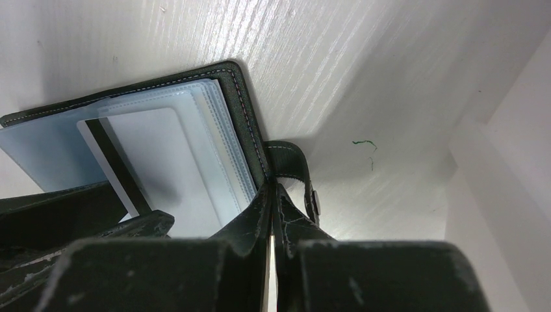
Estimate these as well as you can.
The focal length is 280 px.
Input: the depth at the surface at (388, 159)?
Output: 0.127 m
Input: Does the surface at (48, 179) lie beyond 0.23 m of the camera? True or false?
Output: False
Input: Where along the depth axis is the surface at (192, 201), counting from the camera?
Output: 0.160 m
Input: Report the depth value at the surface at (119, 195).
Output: 0.161 m
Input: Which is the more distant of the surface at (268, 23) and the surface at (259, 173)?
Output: The surface at (259, 173)
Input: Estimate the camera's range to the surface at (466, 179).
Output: 0.122 m
